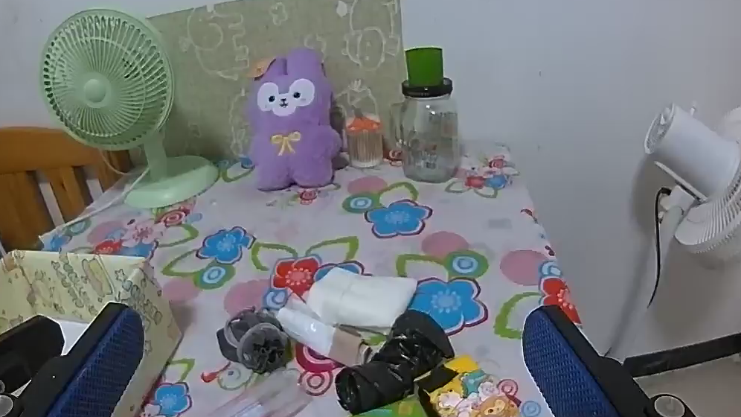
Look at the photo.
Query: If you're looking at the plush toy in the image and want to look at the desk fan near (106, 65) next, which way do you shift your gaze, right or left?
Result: left
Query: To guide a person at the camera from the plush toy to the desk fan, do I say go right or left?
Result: left
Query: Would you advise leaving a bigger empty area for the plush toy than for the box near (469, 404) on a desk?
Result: yes
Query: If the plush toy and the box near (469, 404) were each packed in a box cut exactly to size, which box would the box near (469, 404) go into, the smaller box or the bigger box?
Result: the smaller box
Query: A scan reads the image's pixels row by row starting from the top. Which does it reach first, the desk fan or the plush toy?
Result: the desk fan
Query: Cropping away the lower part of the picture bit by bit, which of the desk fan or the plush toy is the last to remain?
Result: the desk fan
